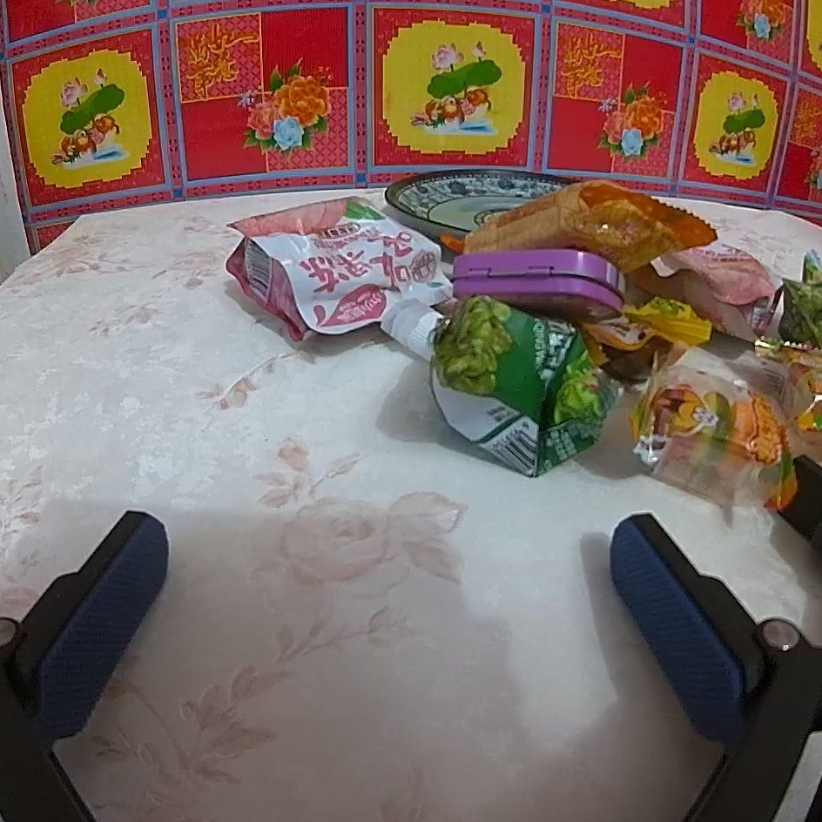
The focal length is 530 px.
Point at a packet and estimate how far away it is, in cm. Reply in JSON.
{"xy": [324, 265], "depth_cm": 18.1}
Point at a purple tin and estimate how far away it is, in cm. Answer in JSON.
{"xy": [566, 285], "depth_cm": 15.6}
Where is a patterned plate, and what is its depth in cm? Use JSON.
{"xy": [441, 202], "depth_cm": 33.8}
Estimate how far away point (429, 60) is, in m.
0.357
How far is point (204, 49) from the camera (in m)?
0.329
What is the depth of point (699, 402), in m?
0.122
